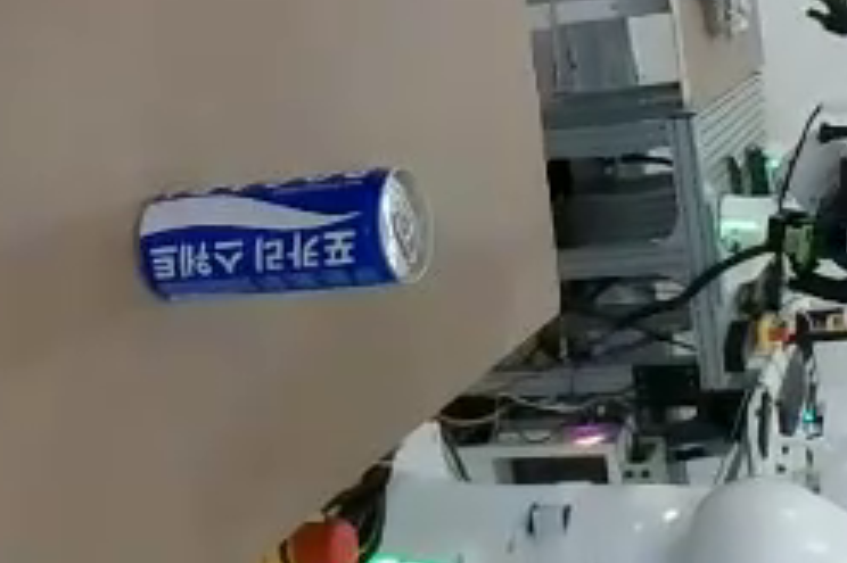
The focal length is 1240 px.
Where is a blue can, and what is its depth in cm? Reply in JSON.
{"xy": [326, 233], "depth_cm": 53.5}
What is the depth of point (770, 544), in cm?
87.8
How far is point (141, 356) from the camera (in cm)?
56.5
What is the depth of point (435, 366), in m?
0.885
